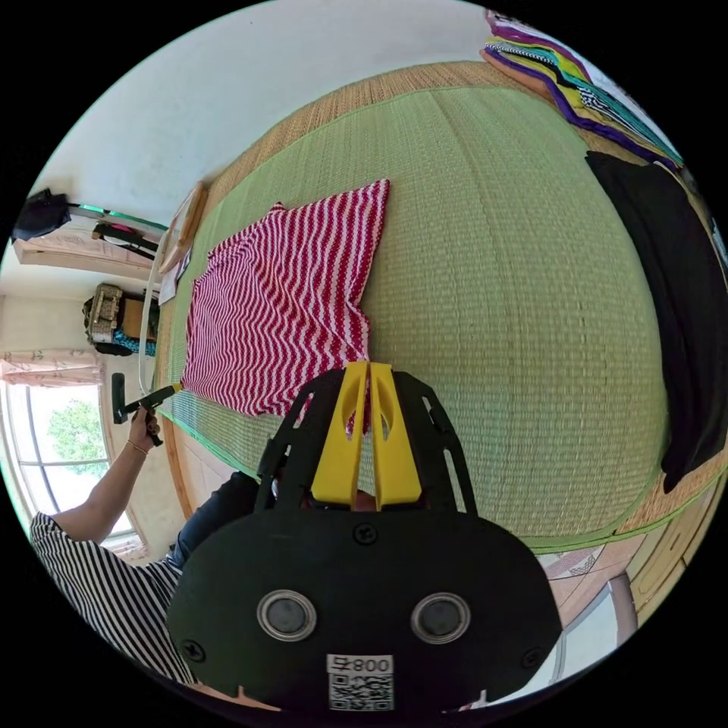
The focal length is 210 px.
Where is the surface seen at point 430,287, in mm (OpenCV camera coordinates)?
(58, -72, 172)

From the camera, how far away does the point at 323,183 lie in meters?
0.239

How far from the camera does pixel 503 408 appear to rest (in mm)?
142

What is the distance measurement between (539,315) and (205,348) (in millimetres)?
524

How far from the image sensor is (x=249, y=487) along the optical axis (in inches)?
10.93

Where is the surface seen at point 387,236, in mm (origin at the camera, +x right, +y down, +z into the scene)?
(24, -135, 191)

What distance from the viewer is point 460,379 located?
15.9 cm

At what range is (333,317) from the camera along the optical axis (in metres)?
0.206

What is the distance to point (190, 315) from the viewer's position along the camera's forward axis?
431mm

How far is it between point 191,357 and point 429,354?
0.536 m

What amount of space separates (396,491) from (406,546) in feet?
0.067

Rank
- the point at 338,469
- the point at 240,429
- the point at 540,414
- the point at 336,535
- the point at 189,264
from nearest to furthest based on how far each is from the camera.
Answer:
the point at 336,535 → the point at 338,469 → the point at 540,414 → the point at 240,429 → the point at 189,264

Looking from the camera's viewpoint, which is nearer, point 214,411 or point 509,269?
point 509,269

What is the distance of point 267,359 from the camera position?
0.255 metres

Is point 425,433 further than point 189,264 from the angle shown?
No

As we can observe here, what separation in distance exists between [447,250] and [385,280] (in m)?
0.064

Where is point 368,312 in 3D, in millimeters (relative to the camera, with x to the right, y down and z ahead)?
(4, -55, 199)

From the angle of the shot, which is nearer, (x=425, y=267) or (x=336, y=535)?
(x=336, y=535)

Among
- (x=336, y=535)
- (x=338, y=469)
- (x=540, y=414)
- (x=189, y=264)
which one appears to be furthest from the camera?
(x=189, y=264)

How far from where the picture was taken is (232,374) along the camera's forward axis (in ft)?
0.966

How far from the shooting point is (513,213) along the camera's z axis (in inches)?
5.25

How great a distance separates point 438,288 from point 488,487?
0.172 meters

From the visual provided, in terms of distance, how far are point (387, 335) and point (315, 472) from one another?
14.5 centimetres
